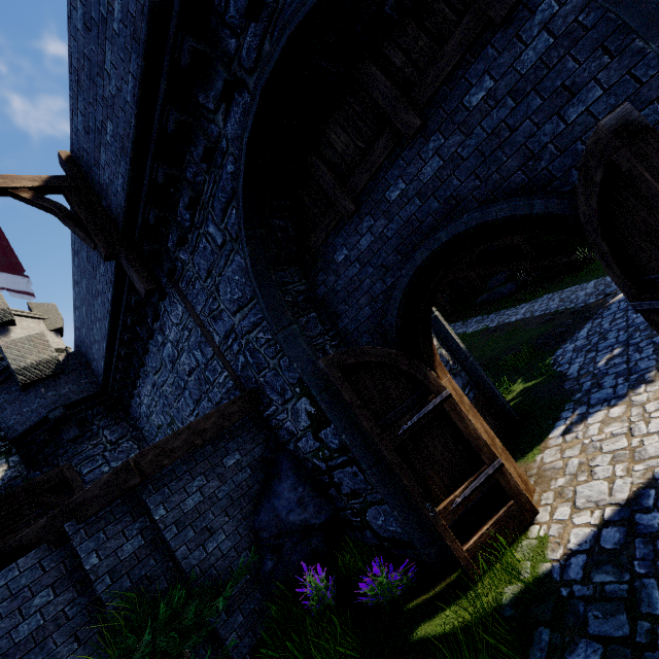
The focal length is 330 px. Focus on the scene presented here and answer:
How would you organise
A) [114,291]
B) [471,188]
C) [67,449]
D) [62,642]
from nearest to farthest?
[471,188] < [62,642] < [114,291] < [67,449]

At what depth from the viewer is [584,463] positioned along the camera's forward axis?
497 cm

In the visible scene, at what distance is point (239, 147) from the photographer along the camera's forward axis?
4.48m

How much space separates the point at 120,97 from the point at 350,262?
15.5ft

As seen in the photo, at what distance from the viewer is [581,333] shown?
33.6ft

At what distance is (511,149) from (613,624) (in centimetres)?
465

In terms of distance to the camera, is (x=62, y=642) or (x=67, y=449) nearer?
(x=62, y=642)

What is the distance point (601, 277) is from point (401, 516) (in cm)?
1501

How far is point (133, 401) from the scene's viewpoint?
13.1 meters

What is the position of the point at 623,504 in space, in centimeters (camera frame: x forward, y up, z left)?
(394, -209, -352)

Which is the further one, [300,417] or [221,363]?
[221,363]

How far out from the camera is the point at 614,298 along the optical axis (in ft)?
37.0

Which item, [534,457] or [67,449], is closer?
[534,457]

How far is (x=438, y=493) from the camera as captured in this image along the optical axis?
4.56m

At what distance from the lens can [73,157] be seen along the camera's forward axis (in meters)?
7.62

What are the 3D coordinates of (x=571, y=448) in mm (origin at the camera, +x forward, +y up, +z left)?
(5488, -1981, -4039)

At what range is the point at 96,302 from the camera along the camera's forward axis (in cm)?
1013

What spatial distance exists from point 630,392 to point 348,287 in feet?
17.5

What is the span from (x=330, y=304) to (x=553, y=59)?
4165mm

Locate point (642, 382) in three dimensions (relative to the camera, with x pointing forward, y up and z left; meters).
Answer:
(5.89, -0.95, -5.59)

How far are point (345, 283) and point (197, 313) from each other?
3.66 meters

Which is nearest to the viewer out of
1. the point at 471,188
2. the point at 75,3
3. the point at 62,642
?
the point at 471,188

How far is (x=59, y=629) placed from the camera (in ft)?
15.2
